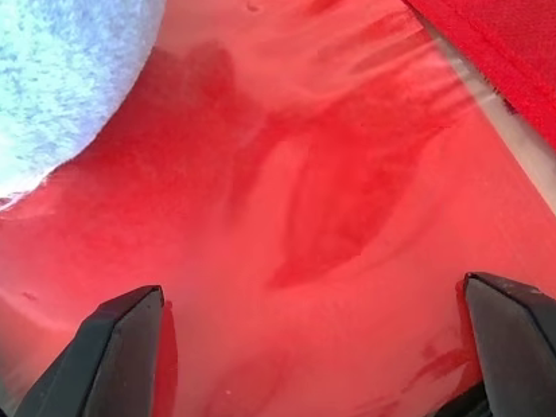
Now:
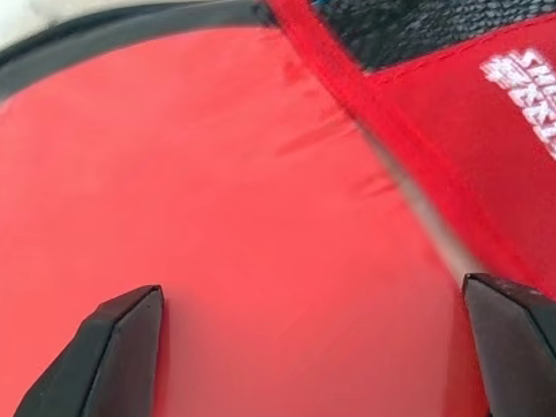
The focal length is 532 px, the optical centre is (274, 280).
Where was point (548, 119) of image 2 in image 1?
out of view
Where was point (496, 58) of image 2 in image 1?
out of view
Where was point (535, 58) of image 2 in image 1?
out of view
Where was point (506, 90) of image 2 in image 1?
out of view
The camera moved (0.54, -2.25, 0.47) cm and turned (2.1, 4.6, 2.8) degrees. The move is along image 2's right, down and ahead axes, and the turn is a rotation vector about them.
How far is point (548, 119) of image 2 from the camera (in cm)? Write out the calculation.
Match in image 1: out of view, so can't triangulate
Depth ≈ 15.0 cm
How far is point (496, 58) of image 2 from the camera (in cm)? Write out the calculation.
Match in image 1: out of view, so can't triangulate
Depth ≈ 15.9 cm
